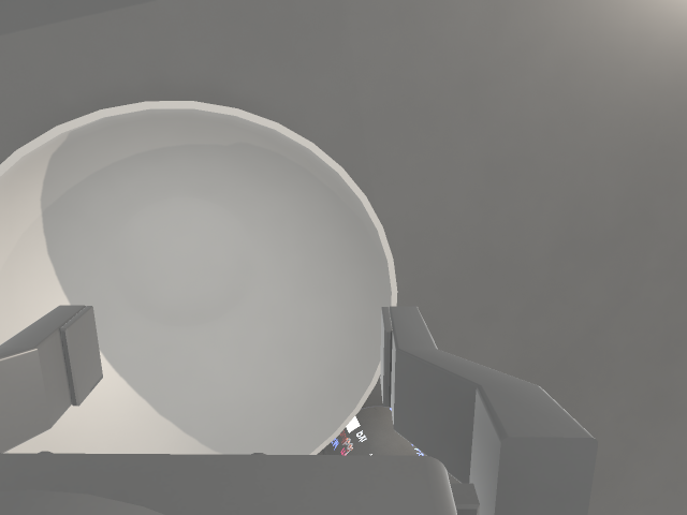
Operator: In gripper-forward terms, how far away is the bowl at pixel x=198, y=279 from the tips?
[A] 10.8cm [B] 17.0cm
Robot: B
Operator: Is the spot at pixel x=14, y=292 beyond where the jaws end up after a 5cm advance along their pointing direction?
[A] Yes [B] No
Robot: A
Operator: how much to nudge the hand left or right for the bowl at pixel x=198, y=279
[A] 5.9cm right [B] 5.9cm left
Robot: B
